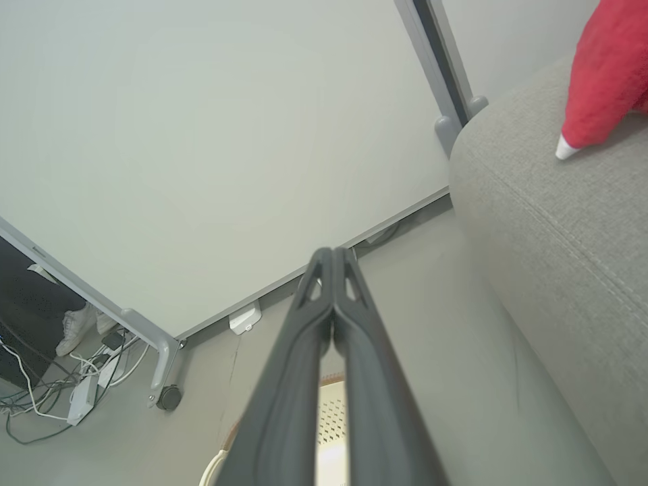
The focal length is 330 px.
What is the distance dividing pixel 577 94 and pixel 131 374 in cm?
140.8

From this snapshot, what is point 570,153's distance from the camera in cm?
25.2

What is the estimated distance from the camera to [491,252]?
35.9 cm

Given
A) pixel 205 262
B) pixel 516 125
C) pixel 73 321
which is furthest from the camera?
pixel 73 321

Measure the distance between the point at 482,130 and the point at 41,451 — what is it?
167.5 cm

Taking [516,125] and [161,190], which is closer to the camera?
[516,125]

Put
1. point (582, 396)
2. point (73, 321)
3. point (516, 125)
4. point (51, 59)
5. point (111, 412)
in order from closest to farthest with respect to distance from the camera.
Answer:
1. point (582, 396)
2. point (516, 125)
3. point (51, 59)
4. point (111, 412)
5. point (73, 321)

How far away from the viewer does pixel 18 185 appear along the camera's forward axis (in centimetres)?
72.0

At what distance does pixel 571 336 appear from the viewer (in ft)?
0.756

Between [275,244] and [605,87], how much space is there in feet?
2.366

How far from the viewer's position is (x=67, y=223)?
30.65 inches

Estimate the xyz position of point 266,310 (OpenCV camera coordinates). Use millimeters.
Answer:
(-172, 203, 994)

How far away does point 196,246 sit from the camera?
83.8cm

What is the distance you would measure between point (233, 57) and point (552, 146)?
1.849ft

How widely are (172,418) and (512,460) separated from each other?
821 mm

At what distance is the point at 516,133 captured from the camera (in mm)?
330

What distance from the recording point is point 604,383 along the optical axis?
0.203 metres

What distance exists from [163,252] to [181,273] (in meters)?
0.075

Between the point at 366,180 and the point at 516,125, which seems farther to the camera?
the point at 366,180

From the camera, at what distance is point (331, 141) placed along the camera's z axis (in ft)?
2.344

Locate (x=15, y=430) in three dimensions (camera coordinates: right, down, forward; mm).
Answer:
(-1344, 819, 1398)

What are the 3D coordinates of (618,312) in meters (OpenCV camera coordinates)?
(0.178, 0.042, 0.188)

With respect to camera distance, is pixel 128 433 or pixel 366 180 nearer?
pixel 366 180
